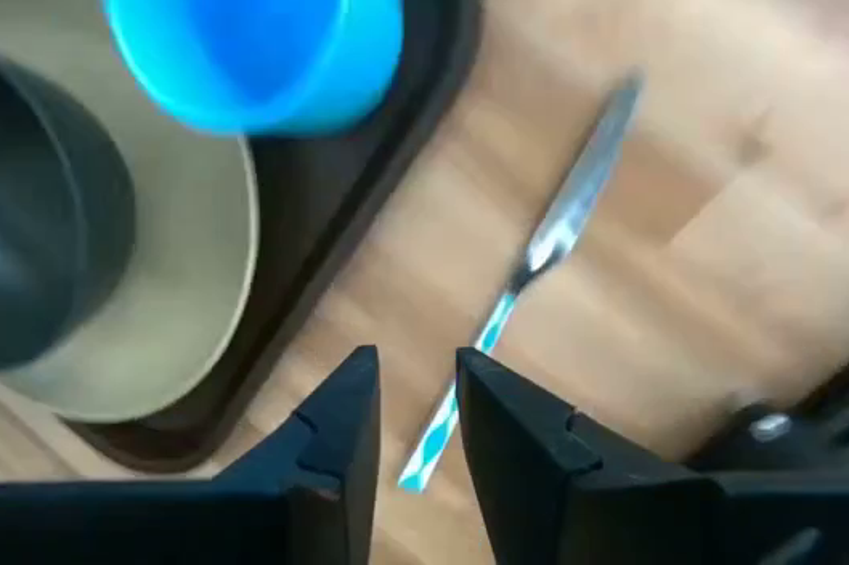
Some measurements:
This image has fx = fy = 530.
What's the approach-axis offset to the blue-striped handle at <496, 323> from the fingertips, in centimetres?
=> 14.1 cm
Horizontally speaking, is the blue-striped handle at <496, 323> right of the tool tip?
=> Yes
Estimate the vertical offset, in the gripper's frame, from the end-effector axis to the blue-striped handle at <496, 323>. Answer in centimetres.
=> 5.7 cm down
